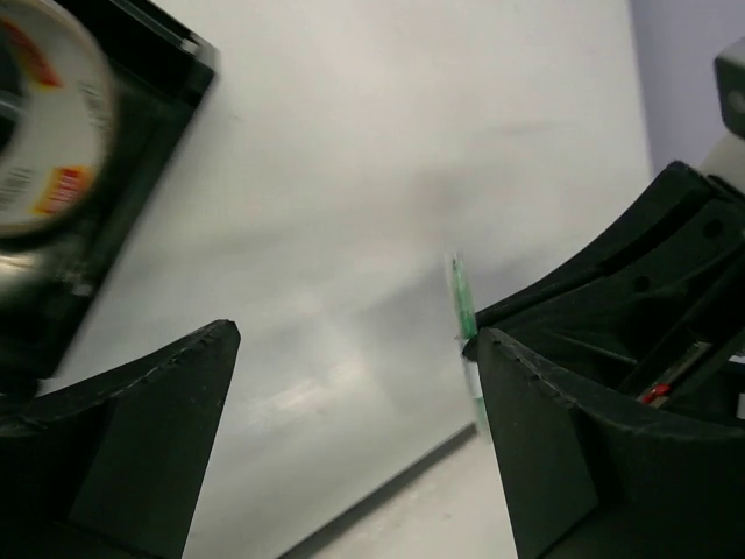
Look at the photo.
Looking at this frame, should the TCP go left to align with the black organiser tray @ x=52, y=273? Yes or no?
yes
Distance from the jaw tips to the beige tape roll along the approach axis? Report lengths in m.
Roughly 0.084 m ahead of the tips.
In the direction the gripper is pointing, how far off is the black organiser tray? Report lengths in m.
Around 0.062 m forward.
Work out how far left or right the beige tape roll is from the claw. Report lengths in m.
For the beige tape roll: 0.130 m left.
